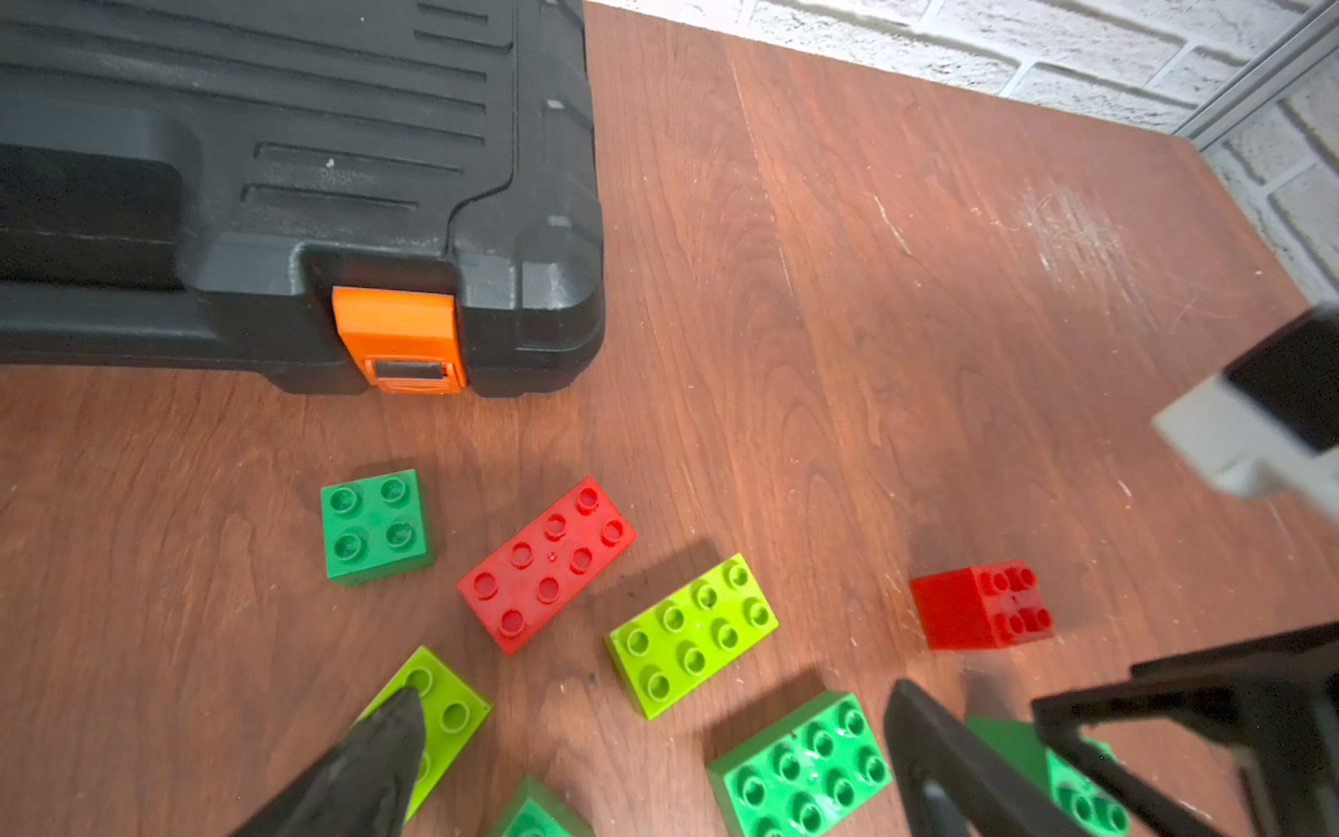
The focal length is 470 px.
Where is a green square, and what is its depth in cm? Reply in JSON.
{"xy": [377, 526], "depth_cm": 17.3}
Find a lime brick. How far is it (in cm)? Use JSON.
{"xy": [442, 713], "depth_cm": 15.4}
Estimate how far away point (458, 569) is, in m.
0.19
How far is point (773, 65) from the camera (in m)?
0.39
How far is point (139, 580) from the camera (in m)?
0.17
